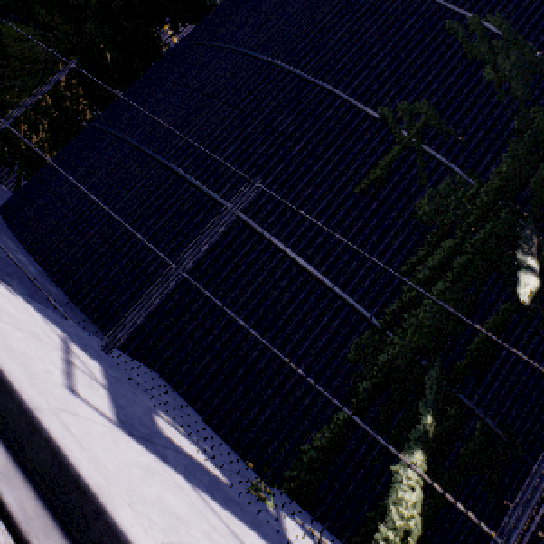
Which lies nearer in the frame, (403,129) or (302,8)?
(403,129)

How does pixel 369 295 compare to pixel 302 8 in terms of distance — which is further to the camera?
pixel 302 8

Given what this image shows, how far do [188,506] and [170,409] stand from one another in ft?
10.4

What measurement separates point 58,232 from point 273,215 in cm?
439

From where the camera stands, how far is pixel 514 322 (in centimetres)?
1011

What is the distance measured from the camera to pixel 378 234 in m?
10.1

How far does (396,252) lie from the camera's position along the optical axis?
997 centimetres

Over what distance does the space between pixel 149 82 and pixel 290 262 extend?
6929 millimetres

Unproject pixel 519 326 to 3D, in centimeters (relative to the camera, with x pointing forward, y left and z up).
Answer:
(1013, -432, -89)

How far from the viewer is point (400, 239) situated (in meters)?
10.0

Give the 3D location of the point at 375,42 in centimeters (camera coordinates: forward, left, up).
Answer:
(1110, -212, 471)

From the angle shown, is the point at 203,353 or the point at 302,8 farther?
the point at 302,8

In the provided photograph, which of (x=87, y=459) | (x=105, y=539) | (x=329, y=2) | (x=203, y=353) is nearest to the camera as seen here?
(x=105, y=539)

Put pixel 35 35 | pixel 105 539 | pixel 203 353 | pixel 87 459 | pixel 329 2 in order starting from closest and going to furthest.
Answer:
pixel 105 539 → pixel 87 459 → pixel 203 353 → pixel 329 2 → pixel 35 35

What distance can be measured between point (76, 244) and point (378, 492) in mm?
6769

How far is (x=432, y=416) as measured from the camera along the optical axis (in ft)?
30.0

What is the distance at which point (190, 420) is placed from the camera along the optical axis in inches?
335

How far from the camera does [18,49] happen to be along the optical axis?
15804 mm

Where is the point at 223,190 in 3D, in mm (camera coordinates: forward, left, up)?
(10715, 879, 1553)

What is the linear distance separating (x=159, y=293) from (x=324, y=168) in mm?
4069

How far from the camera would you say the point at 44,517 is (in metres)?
3.54

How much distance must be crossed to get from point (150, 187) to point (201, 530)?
25.2 ft

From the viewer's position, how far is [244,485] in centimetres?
750
